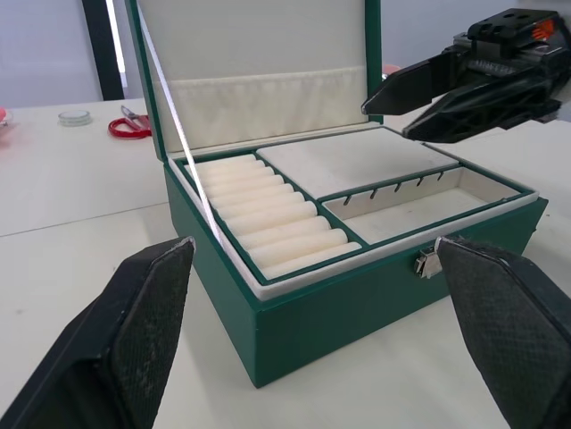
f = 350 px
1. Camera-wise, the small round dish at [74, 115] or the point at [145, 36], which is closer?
the point at [145, 36]
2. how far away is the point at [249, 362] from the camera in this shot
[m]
0.172 m
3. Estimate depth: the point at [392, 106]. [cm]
24.5 cm
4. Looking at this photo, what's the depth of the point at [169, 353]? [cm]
7.9 cm
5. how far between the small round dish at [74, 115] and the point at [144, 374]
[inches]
21.5 in
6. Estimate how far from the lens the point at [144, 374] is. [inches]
2.6 in
